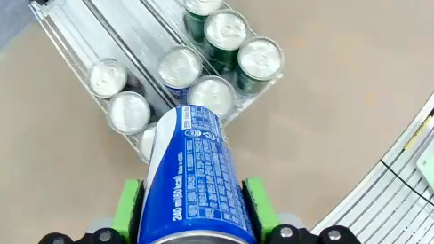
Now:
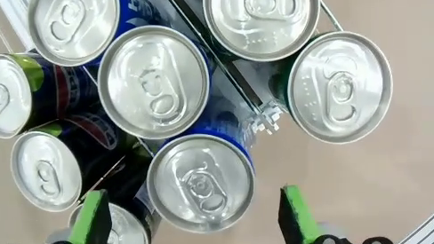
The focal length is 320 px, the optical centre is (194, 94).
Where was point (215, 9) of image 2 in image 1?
[210, 34]
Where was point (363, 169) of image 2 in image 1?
[305, 140]
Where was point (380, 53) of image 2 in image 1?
[277, 45]
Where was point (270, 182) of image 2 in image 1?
[247, 151]
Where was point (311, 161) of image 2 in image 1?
[271, 136]
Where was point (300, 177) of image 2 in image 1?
[265, 148]
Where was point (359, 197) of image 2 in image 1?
[307, 160]
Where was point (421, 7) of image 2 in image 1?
[329, 40]
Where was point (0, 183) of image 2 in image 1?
[60, 172]
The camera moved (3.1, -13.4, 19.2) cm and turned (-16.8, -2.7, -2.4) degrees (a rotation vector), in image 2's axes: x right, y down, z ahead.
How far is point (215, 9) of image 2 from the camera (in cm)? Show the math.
Match in image 1: (210, 34)
Lens distortion: small
Corrected for the turn = (210, 34) rotated by (16.8, 2.7, 2.4) degrees = (233, -71)
Parallax in y = -71 - 9 = -80 px
Pixels from centre = -71 - 94 = -165 px
Depth = (focal length * move down - pixels from centre * move ahead) / parallax = (320 * (-13.4) - (-165) * 19.2) / (-80) = (-4288 - (-3168)) / (-80) = -1120 / (-80) = 14.0 cm
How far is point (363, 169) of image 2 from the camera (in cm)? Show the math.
Match in image 1: (305, 140)
Lens distortion: too large to triangulate
Depth ≈ 28.0 cm
